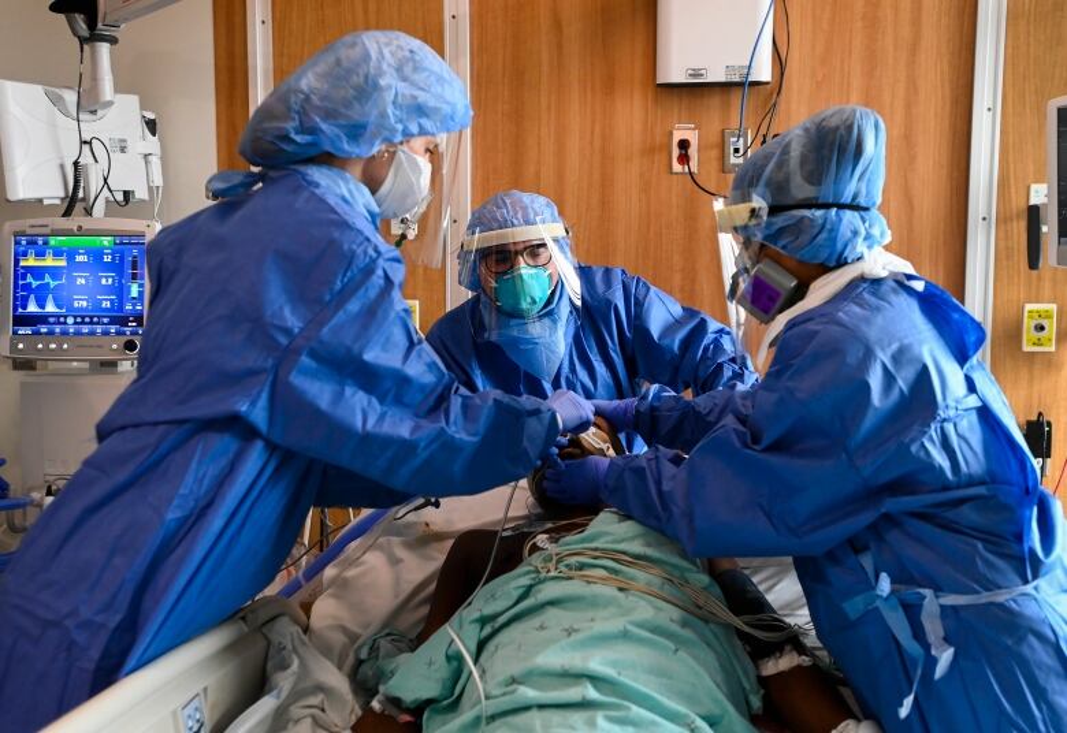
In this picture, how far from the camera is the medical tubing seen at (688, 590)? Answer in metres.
Approximately 1.671m
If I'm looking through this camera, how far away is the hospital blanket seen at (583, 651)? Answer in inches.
Approximately 59.3in
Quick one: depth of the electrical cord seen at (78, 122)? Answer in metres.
Approximately 2.932m
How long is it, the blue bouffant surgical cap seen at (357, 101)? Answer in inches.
Approximately 11.6in
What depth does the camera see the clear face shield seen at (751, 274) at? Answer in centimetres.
Approximately 178.6cm
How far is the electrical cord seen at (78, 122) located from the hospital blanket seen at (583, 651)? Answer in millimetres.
Approximately 2032mm
